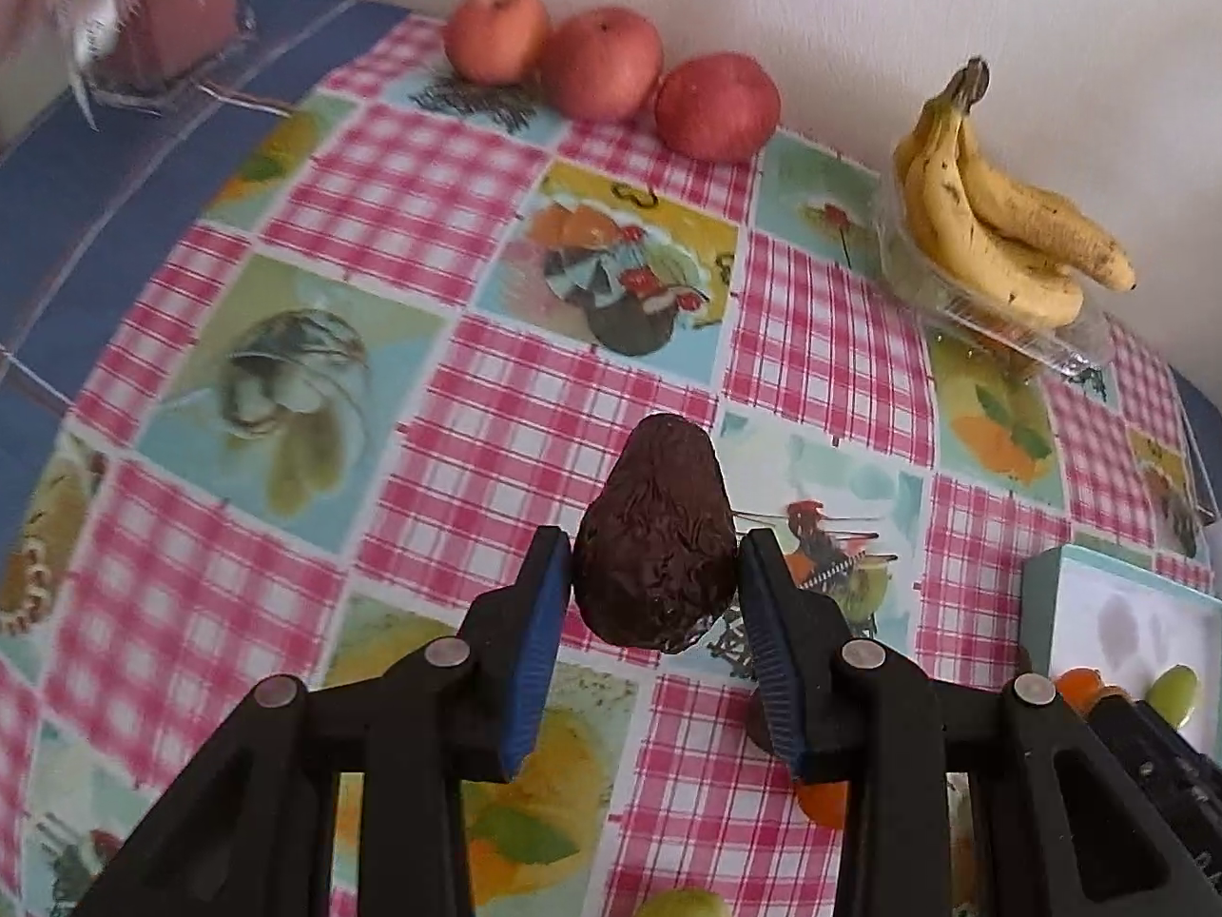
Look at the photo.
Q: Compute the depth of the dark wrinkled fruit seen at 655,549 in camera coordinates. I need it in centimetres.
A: The dark wrinkled fruit seen at 655,549 sits about 11.1 cm away.
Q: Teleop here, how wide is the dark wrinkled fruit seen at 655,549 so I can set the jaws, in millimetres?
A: Close to 33 mm.
